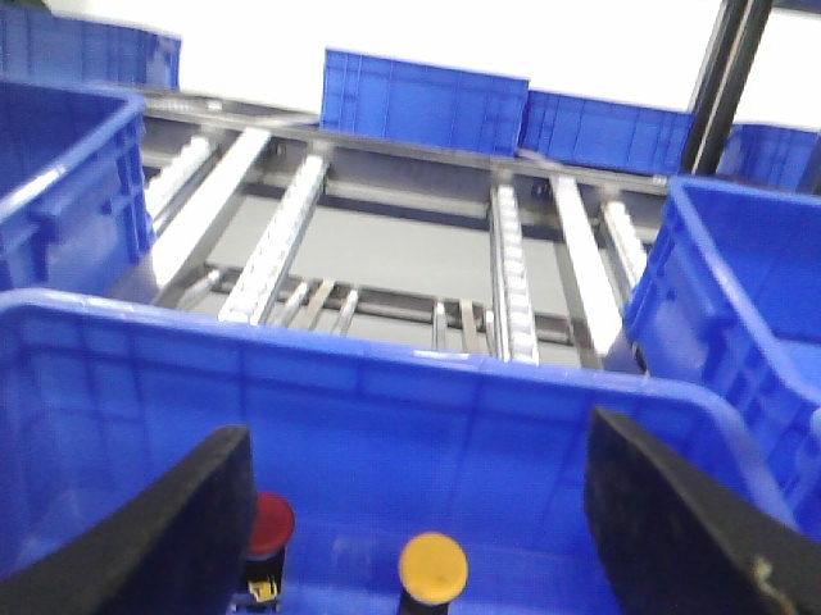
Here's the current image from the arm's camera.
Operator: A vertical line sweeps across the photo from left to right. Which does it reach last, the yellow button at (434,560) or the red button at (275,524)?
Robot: The yellow button
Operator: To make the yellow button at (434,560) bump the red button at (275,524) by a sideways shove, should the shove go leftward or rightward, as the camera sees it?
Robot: Leftward
